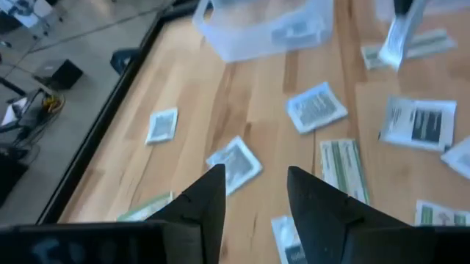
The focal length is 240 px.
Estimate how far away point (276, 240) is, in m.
0.218
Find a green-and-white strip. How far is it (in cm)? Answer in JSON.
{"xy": [343, 175], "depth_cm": 22.6}
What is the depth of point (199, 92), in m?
0.383
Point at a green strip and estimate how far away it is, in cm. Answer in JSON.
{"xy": [335, 146], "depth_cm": 24.5}
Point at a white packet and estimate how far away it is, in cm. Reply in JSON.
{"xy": [418, 124], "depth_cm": 22.4}
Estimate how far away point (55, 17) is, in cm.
425.7
